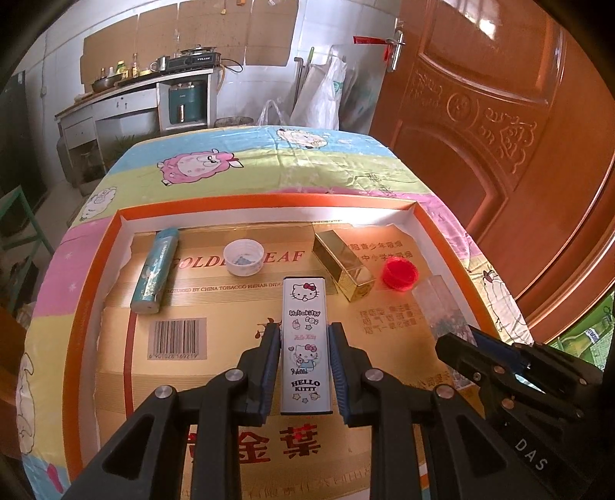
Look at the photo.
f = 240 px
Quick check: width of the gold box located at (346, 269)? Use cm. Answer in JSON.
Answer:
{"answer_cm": 2.4}
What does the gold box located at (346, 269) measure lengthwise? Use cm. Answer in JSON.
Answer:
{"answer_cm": 6.2}
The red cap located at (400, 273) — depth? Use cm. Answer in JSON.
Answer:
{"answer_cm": 18.4}
